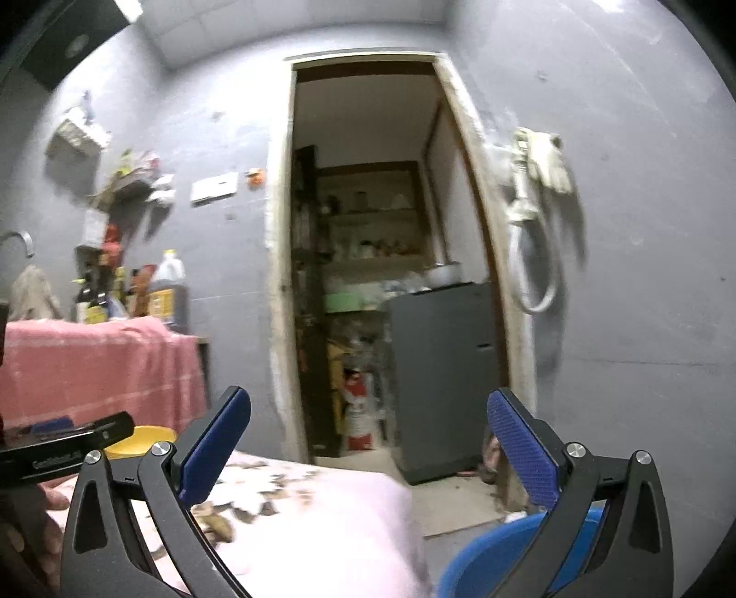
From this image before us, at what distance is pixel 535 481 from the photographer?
64mm

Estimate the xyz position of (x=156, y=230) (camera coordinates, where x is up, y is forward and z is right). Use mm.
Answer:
(273, 785, -747)

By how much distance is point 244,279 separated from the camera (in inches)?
30.30

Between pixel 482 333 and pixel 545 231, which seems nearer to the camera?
pixel 545 231

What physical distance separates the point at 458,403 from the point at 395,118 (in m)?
1.743

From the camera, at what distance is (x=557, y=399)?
69.9cm

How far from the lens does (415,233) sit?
6.850ft

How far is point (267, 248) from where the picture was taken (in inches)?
30.80

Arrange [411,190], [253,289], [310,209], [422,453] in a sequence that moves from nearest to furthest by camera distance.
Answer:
[253,289] → [422,453] → [310,209] → [411,190]

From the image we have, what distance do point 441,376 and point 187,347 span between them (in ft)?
3.000

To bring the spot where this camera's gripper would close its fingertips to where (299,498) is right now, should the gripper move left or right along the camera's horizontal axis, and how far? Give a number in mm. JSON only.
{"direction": "left", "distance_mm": 78}

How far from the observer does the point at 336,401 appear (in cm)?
160.0

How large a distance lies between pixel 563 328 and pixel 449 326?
0.499 metres

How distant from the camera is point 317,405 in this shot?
1.505m

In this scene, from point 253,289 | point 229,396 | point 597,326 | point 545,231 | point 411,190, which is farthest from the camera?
point 411,190

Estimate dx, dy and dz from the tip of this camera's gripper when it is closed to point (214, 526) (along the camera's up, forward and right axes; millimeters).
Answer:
(-205, 76, -166)

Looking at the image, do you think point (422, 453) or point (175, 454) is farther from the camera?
point (422, 453)

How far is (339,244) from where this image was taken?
2.088m

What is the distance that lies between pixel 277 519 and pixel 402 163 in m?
2.399

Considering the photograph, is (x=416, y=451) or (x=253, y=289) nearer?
(x=253, y=289)

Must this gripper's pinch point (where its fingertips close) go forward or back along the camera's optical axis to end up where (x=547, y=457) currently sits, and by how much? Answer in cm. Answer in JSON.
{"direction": "back", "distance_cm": 6.8}

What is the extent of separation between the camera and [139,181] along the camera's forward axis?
0.704 m

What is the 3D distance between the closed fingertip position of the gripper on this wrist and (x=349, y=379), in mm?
1558

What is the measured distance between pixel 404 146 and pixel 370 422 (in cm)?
197.8

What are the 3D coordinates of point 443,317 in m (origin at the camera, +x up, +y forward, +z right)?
(-0.045, 1.126, 0.321)

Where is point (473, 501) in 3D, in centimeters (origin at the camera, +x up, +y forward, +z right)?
(-74.7, 83.8, 41.5)

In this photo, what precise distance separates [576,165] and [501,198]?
0.992ft
